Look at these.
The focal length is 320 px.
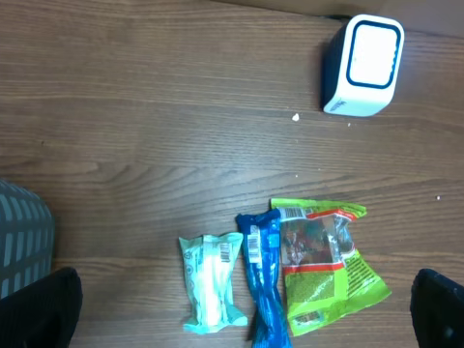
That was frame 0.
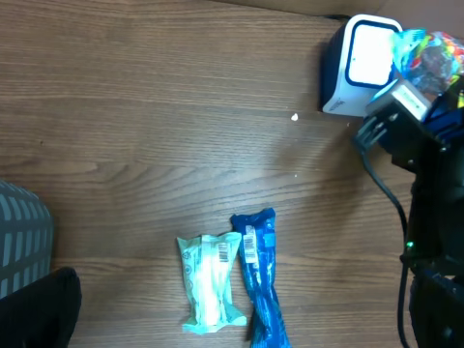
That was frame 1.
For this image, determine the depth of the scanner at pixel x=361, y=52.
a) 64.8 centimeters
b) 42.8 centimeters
b)
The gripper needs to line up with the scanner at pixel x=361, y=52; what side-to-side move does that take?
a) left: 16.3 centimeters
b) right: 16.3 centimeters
b)
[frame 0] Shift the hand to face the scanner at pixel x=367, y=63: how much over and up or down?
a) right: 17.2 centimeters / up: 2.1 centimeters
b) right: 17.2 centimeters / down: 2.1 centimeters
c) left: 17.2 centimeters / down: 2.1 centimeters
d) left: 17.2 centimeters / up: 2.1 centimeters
a)
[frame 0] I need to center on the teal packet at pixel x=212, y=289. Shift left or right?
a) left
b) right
a)
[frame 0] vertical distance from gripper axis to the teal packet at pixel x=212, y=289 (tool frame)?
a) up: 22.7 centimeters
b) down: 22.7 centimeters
b)
